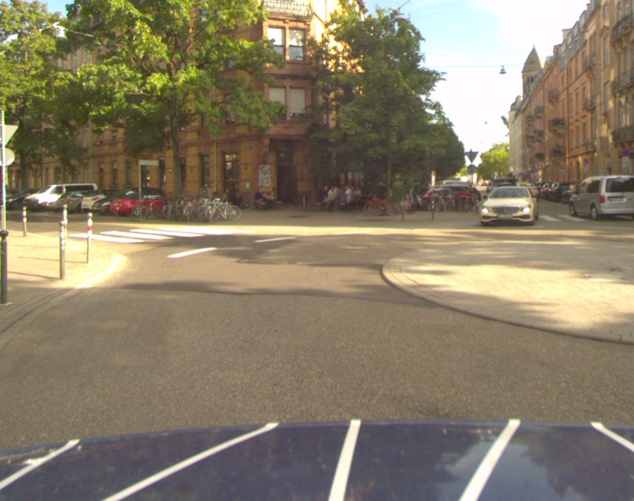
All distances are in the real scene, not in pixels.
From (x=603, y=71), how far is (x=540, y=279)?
36255 millimetres

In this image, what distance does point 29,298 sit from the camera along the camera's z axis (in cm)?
747

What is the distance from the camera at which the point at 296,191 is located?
96.2 feet

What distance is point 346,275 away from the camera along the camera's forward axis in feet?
27.6

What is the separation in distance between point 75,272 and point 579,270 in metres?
9.13

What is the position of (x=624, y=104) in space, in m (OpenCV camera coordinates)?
(21.27, -9.95, 29.67)

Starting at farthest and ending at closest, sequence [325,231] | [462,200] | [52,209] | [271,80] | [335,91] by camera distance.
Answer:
1. [52,209]
2. [335,91]
3. [462,200]
4. [271,80]
5. [325,231]

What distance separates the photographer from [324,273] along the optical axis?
871 cm

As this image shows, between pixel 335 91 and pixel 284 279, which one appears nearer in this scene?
pixel 284 279

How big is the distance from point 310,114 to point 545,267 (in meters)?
20.3

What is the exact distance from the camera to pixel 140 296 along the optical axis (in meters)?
7.43

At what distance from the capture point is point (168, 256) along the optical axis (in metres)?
11.3

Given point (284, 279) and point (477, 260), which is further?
point (477, 260)

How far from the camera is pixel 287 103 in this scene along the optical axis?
2777 cm

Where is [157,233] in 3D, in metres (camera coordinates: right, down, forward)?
(-5.52, -0.65, 17.05)

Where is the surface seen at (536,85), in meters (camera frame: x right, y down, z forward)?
(34.85, -26.01, 69.08)

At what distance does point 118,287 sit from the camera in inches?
321

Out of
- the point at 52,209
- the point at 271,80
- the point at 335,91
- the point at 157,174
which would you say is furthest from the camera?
the point at 157,174

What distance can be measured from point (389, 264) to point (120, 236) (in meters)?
10.8

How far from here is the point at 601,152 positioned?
35.8 m

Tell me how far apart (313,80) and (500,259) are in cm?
2201

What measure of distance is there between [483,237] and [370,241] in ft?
11.3
